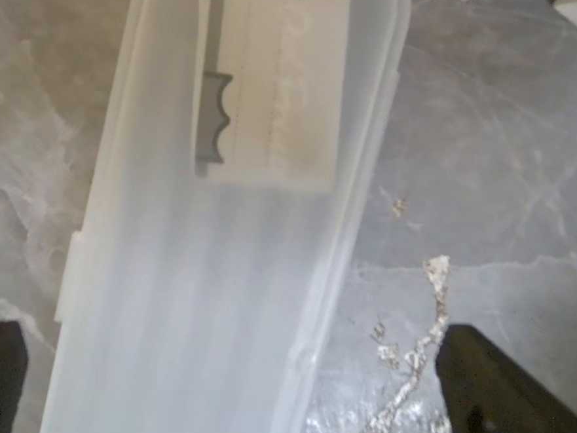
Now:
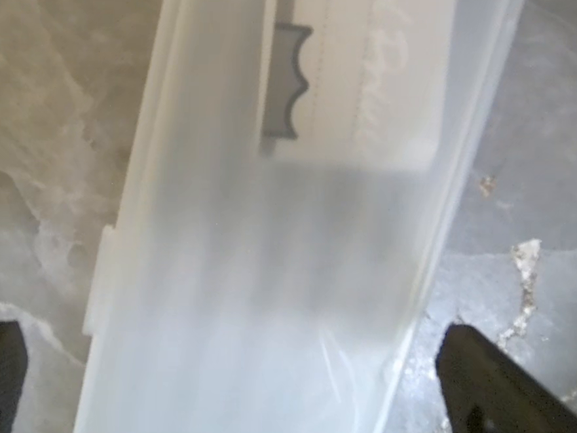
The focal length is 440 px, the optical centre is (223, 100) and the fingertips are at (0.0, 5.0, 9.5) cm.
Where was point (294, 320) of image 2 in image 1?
[230, 321]
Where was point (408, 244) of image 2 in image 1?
[321, 254]
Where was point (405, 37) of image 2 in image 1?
[305, 83]
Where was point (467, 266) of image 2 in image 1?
[385, 278]
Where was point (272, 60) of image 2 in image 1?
[201, 100]
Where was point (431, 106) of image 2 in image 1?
[329, 138]
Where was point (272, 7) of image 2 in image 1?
[201, 59]
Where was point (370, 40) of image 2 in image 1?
[278, 86]
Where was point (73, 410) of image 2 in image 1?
[45, 392]
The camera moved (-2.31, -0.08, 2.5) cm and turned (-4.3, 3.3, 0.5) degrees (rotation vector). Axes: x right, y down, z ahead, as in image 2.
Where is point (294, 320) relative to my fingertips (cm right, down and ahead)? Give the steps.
Match in image 1: (230, 321)
Lens distortion: small
Without the rotation = (230, 321) rotated by (4.3, -3.3, -0.5) degrees = (207, 281)
Parallax in x = 207 − 294 = -87 px
Pixels from centre = 207 − 223 = -16 px
Depth = (focal length × move right − pixels from centre × move ahead) ÷ parallax = (440 × (-2.31) − (-16) × 2.5) ÷ (-87) = (-1016.4 − (-40)) ÷ (-87) = -976.4 ÷ (-87) = 11.2 cm
Right of the camera ≈ 1.8 cm
Down from the camera ≈ 5.3 cm
Offset = (right, down, depth) − fingertips = (1.8, 5.3, 11.2) − (0.0, 5.0, 9.5) = (1.8, 0.3, 1.7) cm
Between the fingers? maybe
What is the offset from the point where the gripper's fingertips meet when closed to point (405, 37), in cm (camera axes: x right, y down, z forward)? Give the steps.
Match in image 1: (305, 83)
Lens distortion: small
Without the rotation = (305, 83) rotated by (4.3, -3.3, -0.5) degrees = (279, 49)
Parallax in x = 279 − 405 = -126 px
Pixels from centre = 279 − 223 = 56 px
Depth = (focal length × move right − pixels from centre × move ahead) ÷ parallax = (440 × (-2.31) − 56 × 2.5) ÷ (-126) = (-1016.4 − 140) ÷ (-126) = -1156.4 ÷ (-126) = 9.2 cm
Right of the camera = (x − centre x) × depth ÷ focal length = (405 − 223) × 9.2 ÷ 440 = 3.8 cm
Down from the camera = (y − centre y) × depth ÷ focal length = (37 − 100) × 9.2 ÷ 440 = -1.3 cm
Offset = (right, down, depth) − fingertips = (3.8, -1.3, 9.2) − (0.0, 5.0, 9.5) = (3.8, -6.3, -0.3) cm
Between the fingers? no
